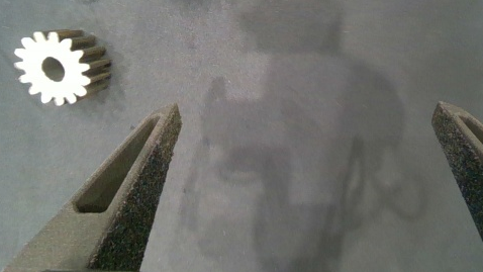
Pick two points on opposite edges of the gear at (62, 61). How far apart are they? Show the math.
True span ≈ 4.0 cm
Edges: (59, 31), (66, 100)
Apparent span = √((66 - 59)² + (100 - 31)²) = 69 px
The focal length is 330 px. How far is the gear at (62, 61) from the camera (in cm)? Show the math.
Distance = focal length × true span / apparent span = 330 × 4.0 / 69 = 19.1 cm
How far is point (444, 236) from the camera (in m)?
0.244
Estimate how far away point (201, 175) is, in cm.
23.4
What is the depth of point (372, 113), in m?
0.215
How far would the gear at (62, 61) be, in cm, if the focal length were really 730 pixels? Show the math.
Distance = focal length × true span / apparent span = 730 × 4.0 / 69 = 42.3 cm
